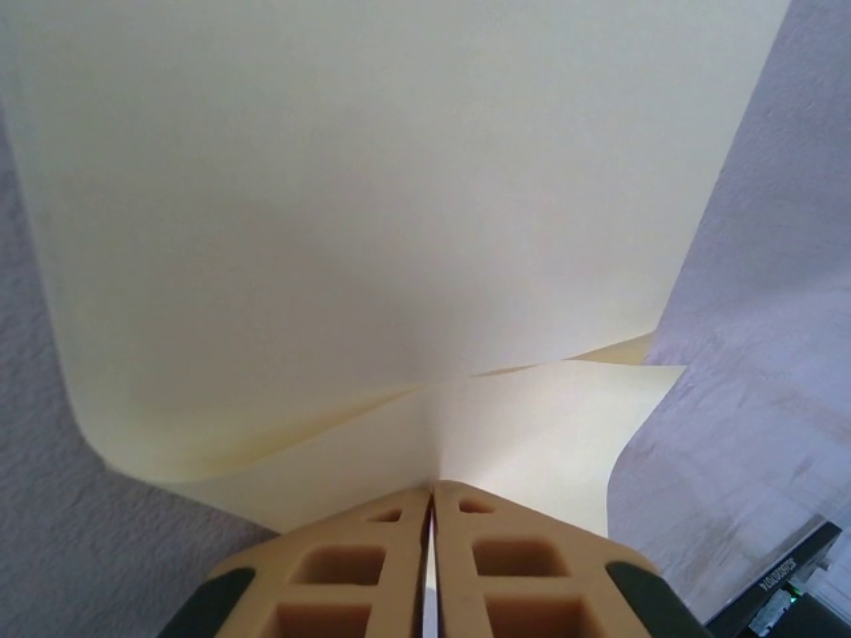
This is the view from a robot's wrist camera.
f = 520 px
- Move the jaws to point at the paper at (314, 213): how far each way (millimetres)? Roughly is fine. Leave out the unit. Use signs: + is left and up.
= +12, +57
